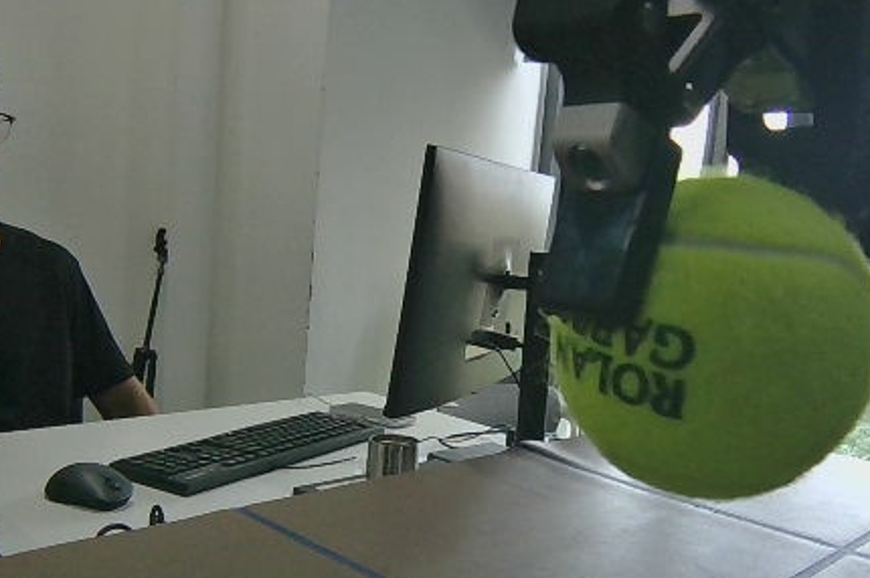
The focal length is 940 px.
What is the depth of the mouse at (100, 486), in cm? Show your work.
Real size ≈ 9.4 cm
Endpoints: (49, 477), (130, 492)
Size in the image = √((130 − 49)² + (492 − 477)²) = 82 px
Distance from the camera = focal length × real size / size in the image = 940 × 9.4 / 82 = 107.8 cm
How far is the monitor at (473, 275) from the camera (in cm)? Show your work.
Real size ≈ 31.2 cm
Endpoints: (453, 400), (492, 163)
Size in the image = √((492 − 453)² + (400 − 163)²) = 240 px
Distance from the camera = focal length × real size / size in the image = 940 × 31.2 / 240 = 122.2 cm
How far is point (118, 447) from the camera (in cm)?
135.0
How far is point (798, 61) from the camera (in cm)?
26.1
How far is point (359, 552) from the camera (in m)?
0.76
